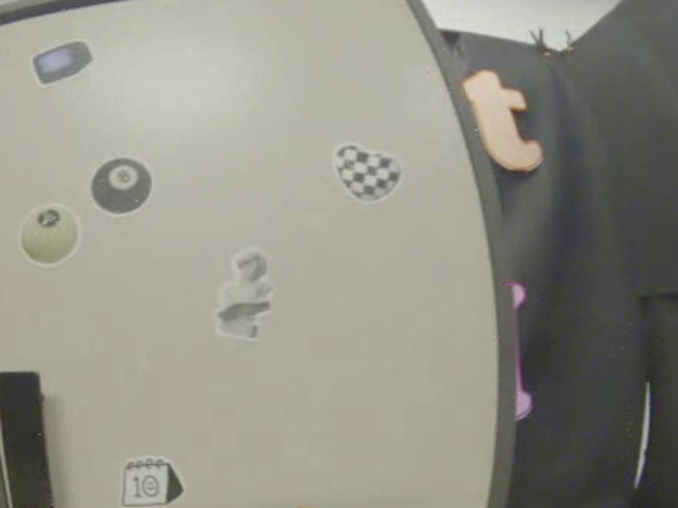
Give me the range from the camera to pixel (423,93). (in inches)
The camera is 15.8 inches from pixel (423,93).
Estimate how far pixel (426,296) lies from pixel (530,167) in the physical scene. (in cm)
Looks like 80.5 centimetres.
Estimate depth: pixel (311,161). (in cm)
Pixel (311,161) sits about 36.7 centimetres away.
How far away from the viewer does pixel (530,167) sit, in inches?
40.1 inches or so.
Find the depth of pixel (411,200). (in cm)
Close to 37.5 centimetres.
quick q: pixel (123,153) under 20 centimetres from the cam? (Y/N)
N
